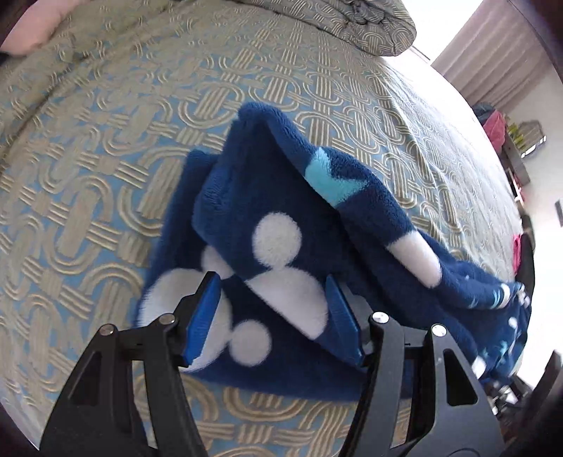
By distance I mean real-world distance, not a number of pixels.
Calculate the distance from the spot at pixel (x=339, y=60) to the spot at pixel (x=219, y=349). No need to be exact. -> It's about 48 centimeters.
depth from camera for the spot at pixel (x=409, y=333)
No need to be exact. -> Roughly 7 centimeters from the viewpoint.
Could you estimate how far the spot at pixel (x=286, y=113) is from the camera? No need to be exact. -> 22 centimeters, roughly.
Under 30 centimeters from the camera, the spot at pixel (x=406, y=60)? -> No.
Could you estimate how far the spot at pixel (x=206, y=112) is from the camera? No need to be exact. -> It's about 19 centimeters away.
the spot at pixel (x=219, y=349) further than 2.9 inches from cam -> Yes.
